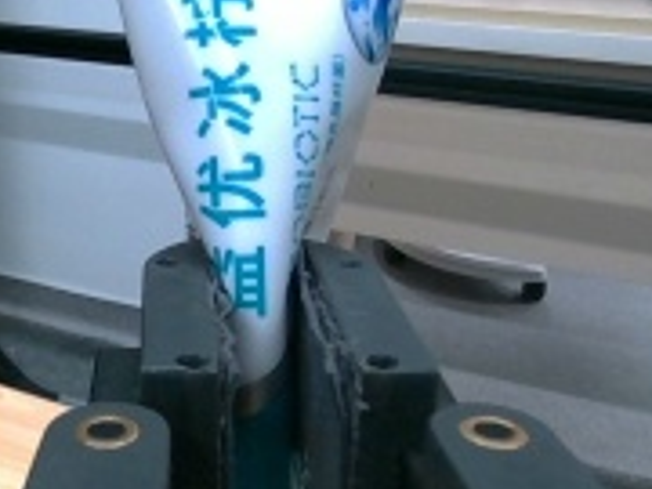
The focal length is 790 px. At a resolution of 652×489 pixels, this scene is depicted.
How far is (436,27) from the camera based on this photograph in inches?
49.04

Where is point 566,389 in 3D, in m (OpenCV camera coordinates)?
(0.473, 0.293, 1.688)

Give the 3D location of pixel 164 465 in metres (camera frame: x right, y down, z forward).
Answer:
(-0.013, 0.019, 0.064)

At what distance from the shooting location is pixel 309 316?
90 mm

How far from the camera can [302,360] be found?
94 mm

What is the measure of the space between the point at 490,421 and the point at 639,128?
4.367 ft

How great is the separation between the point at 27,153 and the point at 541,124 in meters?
1.003

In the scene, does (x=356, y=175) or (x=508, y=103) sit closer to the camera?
(x=508, y=103)

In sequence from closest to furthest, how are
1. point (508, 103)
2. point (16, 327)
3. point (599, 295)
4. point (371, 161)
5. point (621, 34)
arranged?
point (508, 103) < point (621, 34) < point (371, 161) < point (16, 327) < point (599, 295)

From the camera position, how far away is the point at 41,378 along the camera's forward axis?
1.561 meters

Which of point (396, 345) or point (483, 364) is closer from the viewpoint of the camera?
point (396, 345)

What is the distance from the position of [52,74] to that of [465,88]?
0.870 m

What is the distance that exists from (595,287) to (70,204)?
4.270 feet

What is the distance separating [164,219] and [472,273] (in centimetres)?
79.3

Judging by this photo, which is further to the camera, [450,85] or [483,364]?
[483,364]

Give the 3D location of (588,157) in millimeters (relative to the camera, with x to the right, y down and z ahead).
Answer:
(407, -137, 1345)

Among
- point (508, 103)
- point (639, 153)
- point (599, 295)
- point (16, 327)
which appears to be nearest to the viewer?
point (508, 103)

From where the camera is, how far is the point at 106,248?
5.394 ft

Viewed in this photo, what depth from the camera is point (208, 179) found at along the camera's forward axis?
9.2cm

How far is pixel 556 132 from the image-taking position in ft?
4.405

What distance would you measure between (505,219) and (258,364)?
1361 mm

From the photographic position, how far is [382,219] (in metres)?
1.487

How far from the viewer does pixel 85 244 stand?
1658mm
